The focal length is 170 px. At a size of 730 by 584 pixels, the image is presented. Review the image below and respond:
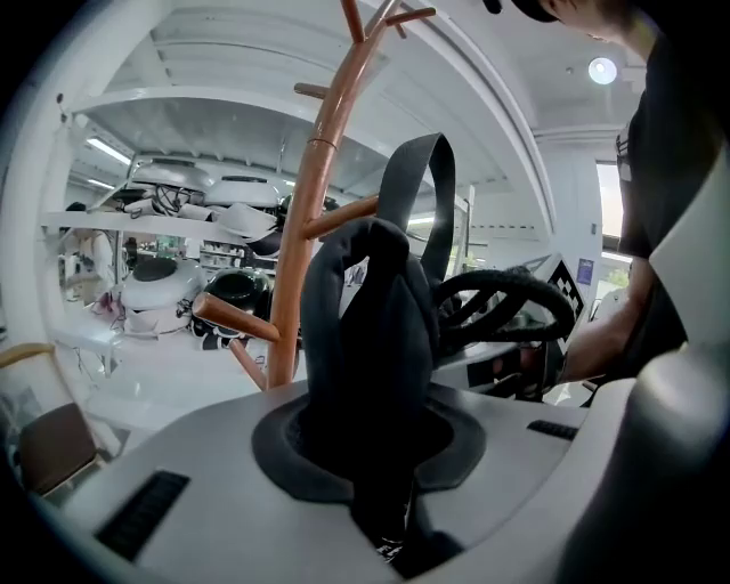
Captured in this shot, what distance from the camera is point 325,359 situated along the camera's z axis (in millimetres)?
73

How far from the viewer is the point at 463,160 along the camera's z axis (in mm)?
1677

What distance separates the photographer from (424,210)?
1.164 m

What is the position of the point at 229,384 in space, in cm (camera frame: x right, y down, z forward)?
(-45.7, 30.7, 43.7)

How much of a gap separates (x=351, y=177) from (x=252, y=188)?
59.9 cm

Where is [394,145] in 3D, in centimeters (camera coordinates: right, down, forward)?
(32.9, -187.4, 178.7)

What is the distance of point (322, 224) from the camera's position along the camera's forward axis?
0.146 metres

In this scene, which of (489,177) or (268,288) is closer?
(268,288)

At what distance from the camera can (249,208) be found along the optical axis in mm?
370

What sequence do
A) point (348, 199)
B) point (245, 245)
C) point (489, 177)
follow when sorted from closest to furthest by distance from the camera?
point (245, 245) → point (348, 199) → point (489, 177)

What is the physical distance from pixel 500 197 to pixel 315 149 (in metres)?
3.297

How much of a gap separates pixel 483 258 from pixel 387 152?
3.894 m

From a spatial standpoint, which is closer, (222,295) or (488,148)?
(222,295)

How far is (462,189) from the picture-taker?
7.752 ft

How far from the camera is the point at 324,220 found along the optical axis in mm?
145

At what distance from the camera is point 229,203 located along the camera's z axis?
17.75 inches

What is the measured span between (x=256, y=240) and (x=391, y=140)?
224.8 cm

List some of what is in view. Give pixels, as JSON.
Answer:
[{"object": "round ceiling lamp", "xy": [600, 71]}]
